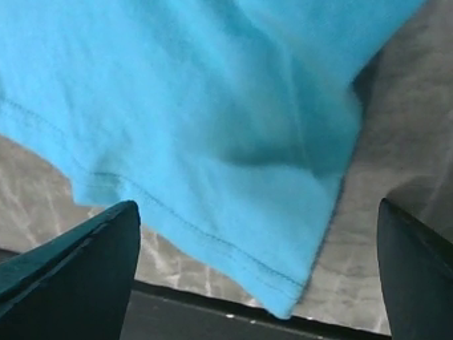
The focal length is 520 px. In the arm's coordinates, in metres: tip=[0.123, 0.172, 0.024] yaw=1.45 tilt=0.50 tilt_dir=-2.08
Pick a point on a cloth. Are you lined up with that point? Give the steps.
Cloth: at (160, 8)
Spot straight below the gripper: (283, 181)
Error right in the image ≈ -0.038 m
Error up in the image ≈ 0.049 m
Image right, in the arm's axes = (cos(yaw), sin(yaw)) = (cos(1.45), sin(1.45)) = (0.121, 0.993)
Image up, in the arm's axes = (-sin(yaw), cos(yaw)) = (-0.993, 0.121)
Move = error right × image right + error up × image up = -0.038 × (0.121, 0.993) + 0.049 × (-0.993, 0.121) = (-0.053, -0.032) m
Target = tip + move = (0.123, 0.172) + (-0.053, -0.032) = (0.070, 0.140) m
Length of the move = √((-0.053)² + (-0.032)²) = 0.062 m
Lined up (within 0.02 m)? 0.062 ≥ 0.02, so no
